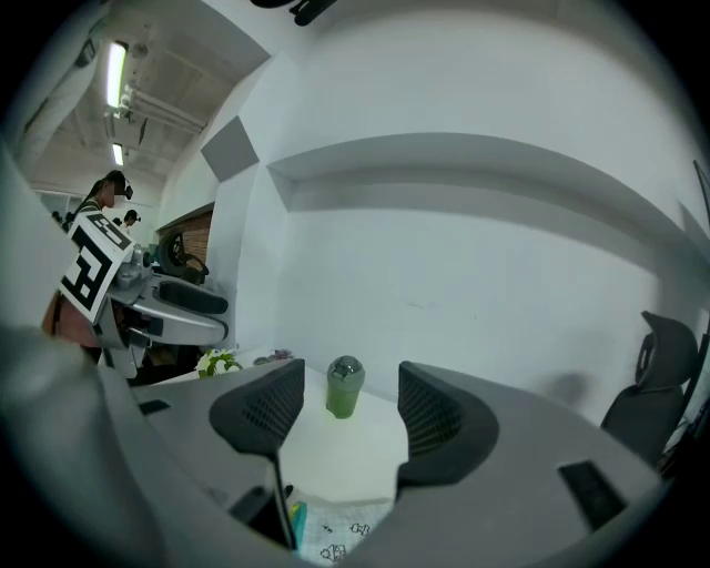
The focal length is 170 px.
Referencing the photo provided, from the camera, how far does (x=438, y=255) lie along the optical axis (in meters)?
0.446

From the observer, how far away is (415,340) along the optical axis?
474 mm

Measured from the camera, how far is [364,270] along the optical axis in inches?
21.33

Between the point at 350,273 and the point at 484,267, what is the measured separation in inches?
16.11

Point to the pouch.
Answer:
(346, 539)

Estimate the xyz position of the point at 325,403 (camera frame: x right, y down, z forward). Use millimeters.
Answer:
(-76, 330, 388)

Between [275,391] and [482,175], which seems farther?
[482,175]

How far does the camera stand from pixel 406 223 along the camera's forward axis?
48.1 cm

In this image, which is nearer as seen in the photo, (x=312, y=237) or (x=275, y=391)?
(x=275, y=391)

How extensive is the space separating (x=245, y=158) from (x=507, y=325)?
107.6cm

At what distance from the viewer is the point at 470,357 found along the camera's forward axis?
404 mm

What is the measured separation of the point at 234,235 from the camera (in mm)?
565

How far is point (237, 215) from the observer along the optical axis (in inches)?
22.05

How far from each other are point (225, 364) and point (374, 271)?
0.463 meters

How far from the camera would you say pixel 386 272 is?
0.511 metres

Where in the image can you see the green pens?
(294, 519)

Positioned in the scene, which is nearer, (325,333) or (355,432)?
(355,432)

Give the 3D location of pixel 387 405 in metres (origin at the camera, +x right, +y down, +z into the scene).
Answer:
(0.096, 0.353, 0.404)

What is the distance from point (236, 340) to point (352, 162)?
2.561 ft
